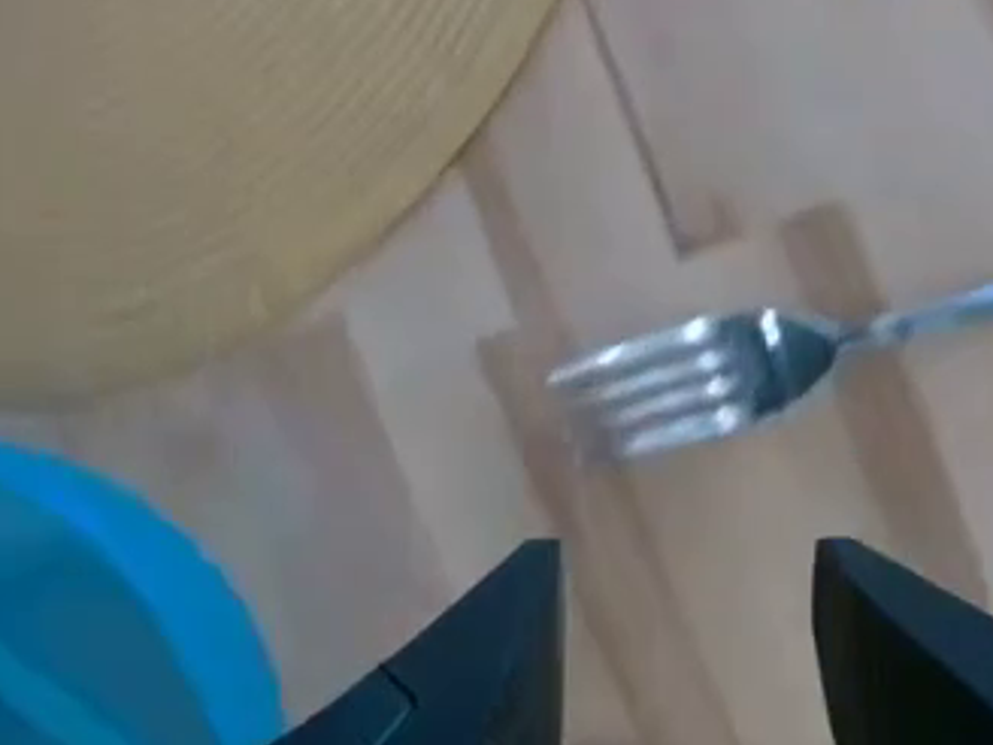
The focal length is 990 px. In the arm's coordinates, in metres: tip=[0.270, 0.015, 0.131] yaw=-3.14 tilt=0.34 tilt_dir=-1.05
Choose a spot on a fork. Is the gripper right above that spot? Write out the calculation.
Fork: at (670, 389)
Where the gripper would land: (755, 460)
Offset right in the picture ≈ -0.022 m
Offset up in the picture ≈ 0.018 m
Picture right, in the arm's axes = (cos(yaw), sin(yaw)) = (cos(-3.14), sin(-3.14)) = (-1.000, -0.002)
Picture up, in the arm's axes = (-sin(yaw), cos(yaw)) = (0.002, -1.000)
Move = offset right × picture right + offset up × picture up = -0.022 × (-1.000, -0.002) + 0.018 × (0.002, -1.000) = (0.022, -0.018) m
Target = tip + move = (0.270, 0.015) + (0.022, -0.018) = (0.292, -0.003) m
Distance to move = √(0.022² + (-0.018)²) = 0.028 m
Lined up (within 0.02 m)? 0.028 ≥ 0.02, so no
